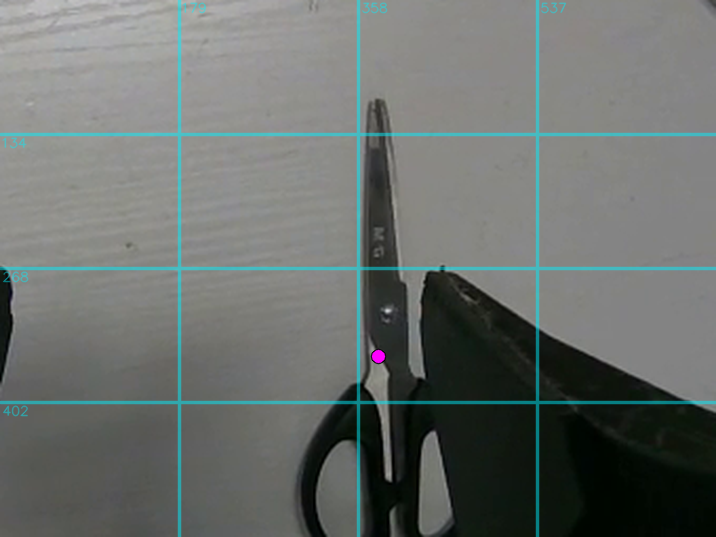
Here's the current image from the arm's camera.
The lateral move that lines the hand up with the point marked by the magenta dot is 5.2 centimetres to the right.
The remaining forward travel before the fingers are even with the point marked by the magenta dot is 5.5 centimetres.
